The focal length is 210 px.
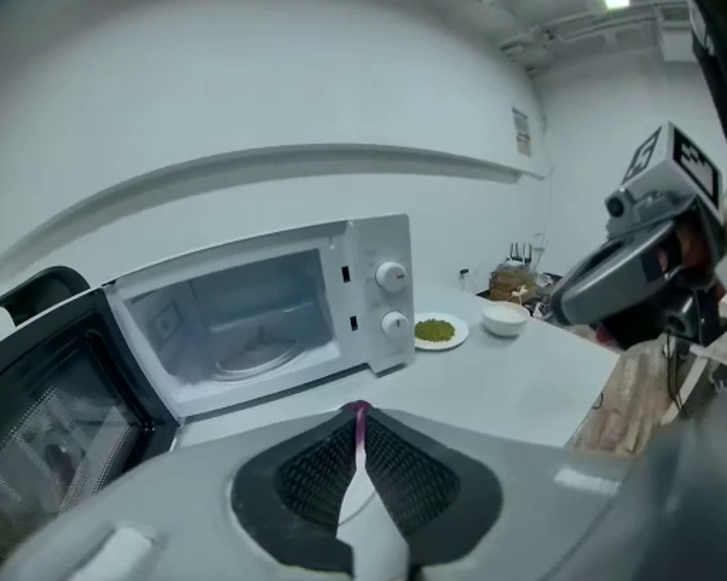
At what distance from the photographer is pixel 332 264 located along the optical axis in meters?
0.298

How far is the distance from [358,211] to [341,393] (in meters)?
1.337

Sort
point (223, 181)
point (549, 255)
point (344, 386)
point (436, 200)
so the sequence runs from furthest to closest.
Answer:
point (549, 255), point (436, 200), point (223, 181), point (344, 386)

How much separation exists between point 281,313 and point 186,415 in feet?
1.048

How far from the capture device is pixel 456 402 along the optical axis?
275 millimetres

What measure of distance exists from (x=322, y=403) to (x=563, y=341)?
1.591 feet

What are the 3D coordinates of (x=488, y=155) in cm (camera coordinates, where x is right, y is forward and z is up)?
(117.1, 171.2, 129.6)

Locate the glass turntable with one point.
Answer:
(250, 360)

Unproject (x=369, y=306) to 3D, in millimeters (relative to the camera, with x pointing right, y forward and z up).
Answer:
(9, 301, -23)

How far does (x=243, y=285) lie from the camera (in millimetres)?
499

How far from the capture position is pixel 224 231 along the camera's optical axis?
112.2 cm

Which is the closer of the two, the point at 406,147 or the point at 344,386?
the point at 344,386

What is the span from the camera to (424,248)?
177.4 cm

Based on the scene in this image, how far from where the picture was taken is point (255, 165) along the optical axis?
1.107m

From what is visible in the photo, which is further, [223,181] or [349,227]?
[223,181]

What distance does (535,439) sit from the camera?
187 millimetres

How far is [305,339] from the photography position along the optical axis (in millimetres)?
410

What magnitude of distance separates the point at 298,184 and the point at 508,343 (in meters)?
1.345
